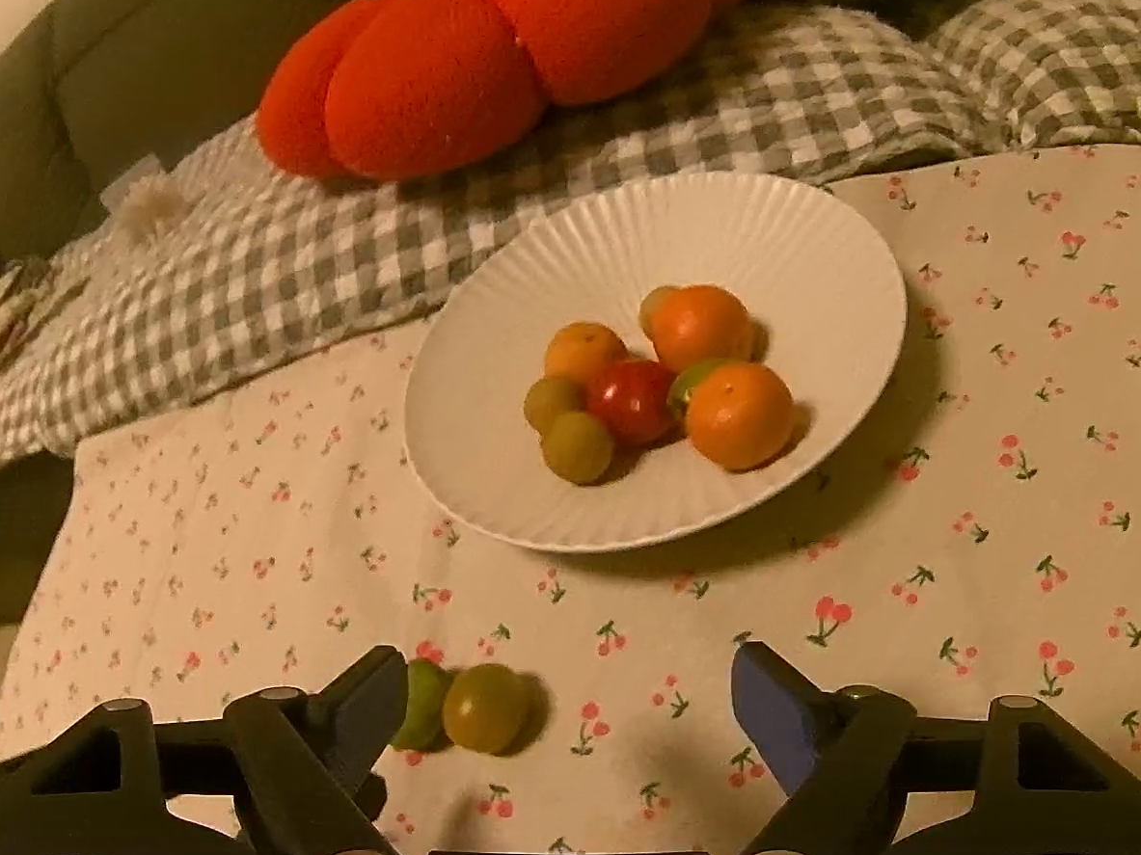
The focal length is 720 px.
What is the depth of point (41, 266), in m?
0.872
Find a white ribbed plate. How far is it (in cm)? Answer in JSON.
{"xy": [787, 247], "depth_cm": 29.4}
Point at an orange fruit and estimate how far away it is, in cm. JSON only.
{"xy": [739, 421], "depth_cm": 22.1}
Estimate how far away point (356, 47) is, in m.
0.352
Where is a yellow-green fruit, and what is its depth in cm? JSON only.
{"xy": [578, 442], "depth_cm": 25.9}
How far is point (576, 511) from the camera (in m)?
0.253
